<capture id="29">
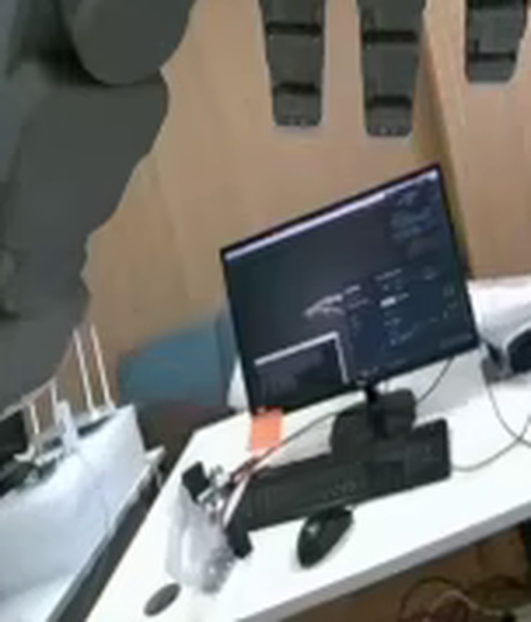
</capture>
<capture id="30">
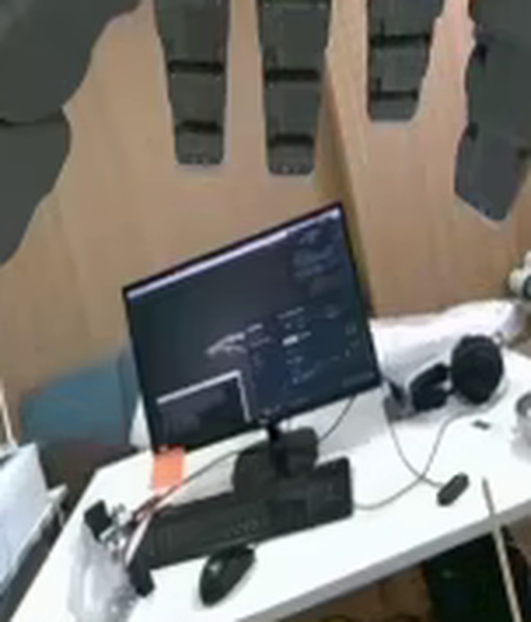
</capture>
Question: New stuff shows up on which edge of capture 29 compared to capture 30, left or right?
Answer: Left.

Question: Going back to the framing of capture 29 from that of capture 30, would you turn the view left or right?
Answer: Left.

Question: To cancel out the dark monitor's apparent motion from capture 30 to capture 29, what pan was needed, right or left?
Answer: Right.

